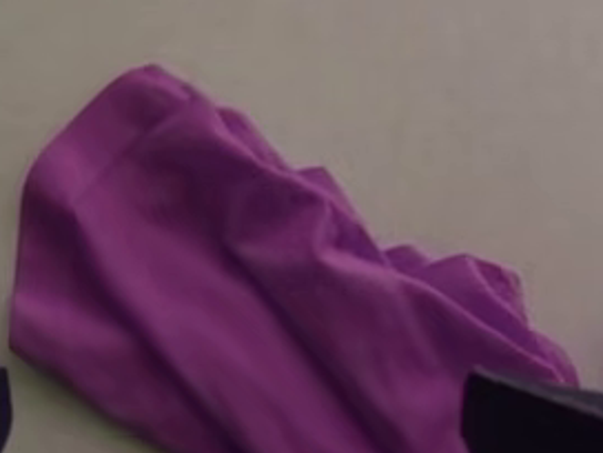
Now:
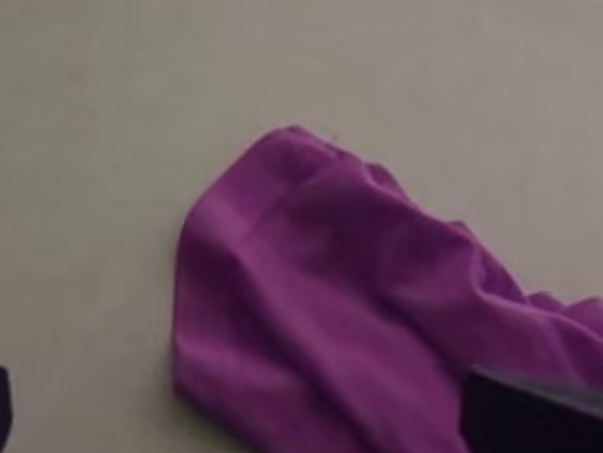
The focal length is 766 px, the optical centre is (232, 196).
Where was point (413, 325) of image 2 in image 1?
[255, 283]
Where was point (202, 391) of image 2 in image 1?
[35, 348]
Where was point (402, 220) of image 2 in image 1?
[249, 175]
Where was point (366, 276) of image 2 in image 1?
[212, 229]
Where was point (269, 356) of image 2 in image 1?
[105, 313]
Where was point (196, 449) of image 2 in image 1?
[33, 403]
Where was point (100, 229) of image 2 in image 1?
out of view
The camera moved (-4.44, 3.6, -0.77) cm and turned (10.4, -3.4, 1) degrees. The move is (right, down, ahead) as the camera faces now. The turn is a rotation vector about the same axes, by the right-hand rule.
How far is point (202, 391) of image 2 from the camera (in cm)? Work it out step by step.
Same point in image 1: (35, 348)
Lens distortion: too large to triangulate
Depth by eye: about 27.0 cm
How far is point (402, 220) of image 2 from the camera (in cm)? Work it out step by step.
Same point in image 1: (249, 175)
Lens distortion: small
With the camera's turn undone = (249, 175) rotated by (-10.4, 3.4, -1) degrees = (296, 314)
Disparity in x = 296 - 402 = -106 px
Pixels from centre = 296 - 232 = 64 px
Depth = (focal length * move right - pixels from centre * move ahead) / disparity = (766 * (-4.44) - 64 * (-0.77)) / (-106) = (-3401.04 - (-49.28)) / (-106) = -3351.76 / (-106) = 31.6 cm
